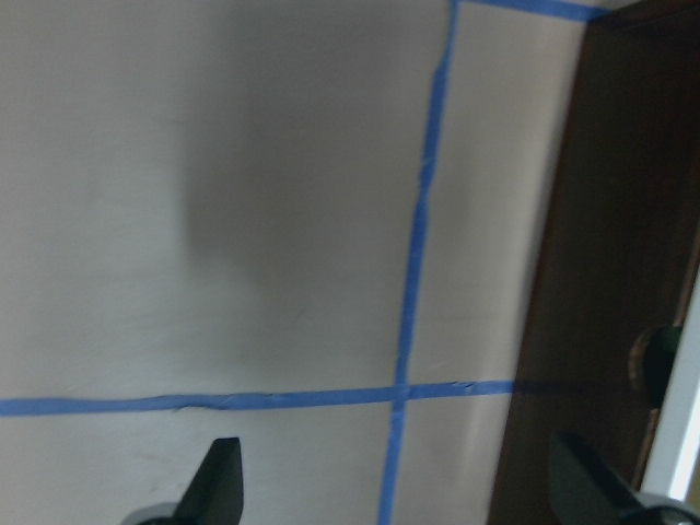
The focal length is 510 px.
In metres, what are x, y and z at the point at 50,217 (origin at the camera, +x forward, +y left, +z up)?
(0.259, 0.155, 0.024)

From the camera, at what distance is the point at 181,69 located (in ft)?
0.855

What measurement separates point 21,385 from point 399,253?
0.223m

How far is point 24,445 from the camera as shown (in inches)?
10.96

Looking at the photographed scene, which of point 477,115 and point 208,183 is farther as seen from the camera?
point 477,115

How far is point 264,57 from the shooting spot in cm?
26.9

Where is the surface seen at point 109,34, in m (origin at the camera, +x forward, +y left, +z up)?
(0.250, 0.120, 0.114)

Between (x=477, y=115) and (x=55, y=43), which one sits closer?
(x=55, y=43)

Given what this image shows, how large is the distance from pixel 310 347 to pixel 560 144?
0.665 ft

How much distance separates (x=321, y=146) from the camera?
28.6cm

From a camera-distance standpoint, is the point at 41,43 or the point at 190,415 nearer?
the point at 41,43

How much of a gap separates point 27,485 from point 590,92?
394 mm

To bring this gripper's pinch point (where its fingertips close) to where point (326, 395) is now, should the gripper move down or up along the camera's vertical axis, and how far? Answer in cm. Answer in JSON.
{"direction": "down", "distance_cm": 2.5}

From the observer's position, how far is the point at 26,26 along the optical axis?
241 millimetres

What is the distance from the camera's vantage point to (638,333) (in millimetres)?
249

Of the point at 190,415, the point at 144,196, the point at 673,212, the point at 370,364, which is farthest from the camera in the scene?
the point at 370,364

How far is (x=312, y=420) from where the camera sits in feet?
1.048

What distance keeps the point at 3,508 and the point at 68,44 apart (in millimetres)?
253

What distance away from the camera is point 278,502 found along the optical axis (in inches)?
12.79

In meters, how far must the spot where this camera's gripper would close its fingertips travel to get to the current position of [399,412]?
0.180

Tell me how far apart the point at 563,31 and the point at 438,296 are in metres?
0.179

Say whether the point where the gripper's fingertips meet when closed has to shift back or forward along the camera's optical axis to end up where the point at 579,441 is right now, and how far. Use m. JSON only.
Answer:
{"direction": "back", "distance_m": 0.024}

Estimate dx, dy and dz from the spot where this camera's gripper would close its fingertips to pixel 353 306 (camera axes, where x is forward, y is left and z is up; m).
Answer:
(0.151, 0.012, 0.032)

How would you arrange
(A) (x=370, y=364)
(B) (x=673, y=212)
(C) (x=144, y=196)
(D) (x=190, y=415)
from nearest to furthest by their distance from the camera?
(B) (x=673, y=212), (C) (x=144, y=196), (D) (x=190, y=415), (A) (x=370, y=364)

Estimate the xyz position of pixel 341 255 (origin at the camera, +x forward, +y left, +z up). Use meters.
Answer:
(0.302, 0.007, 0.005)

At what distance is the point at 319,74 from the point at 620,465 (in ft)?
0.838

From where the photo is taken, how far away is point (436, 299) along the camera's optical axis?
32.4 centimetres
